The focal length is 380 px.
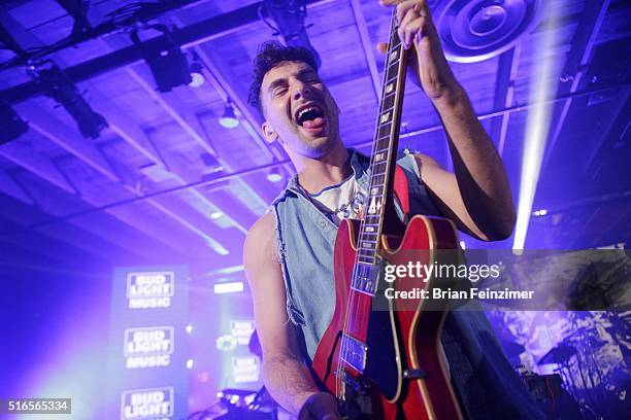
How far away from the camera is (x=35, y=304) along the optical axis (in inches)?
355

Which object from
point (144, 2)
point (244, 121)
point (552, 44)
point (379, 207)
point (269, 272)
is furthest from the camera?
point (244, 121)

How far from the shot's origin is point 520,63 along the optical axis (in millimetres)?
5984

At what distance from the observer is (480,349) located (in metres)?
1.10

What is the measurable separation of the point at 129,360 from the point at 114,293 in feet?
5.49

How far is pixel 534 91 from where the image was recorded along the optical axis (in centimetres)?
656

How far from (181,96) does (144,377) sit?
22.4 feet

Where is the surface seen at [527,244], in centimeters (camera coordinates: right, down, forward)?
(640, 104, 1155)

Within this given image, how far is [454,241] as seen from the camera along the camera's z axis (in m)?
0.87

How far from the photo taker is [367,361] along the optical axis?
102 cm

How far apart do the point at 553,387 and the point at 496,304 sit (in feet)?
12.7

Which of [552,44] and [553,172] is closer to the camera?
[552,44]

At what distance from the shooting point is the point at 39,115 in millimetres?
6180

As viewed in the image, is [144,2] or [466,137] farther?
[144,2]

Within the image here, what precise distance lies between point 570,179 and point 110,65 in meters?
9.88

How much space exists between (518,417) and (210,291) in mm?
14513

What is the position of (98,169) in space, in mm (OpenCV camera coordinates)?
(-4329, -812, 7625)

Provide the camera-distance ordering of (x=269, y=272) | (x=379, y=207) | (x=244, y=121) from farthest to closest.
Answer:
1. (x=244, y=121)
2. (x=269, y=272)
3. (x=379, y=207)

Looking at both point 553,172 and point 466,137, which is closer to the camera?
point 466,137

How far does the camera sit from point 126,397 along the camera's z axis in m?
8.95

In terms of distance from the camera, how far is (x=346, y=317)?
1198 mm

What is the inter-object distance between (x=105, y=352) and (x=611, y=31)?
42.1 ft

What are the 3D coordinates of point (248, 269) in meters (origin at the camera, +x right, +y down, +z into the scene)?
(-0.32, 0.29, 1.85)
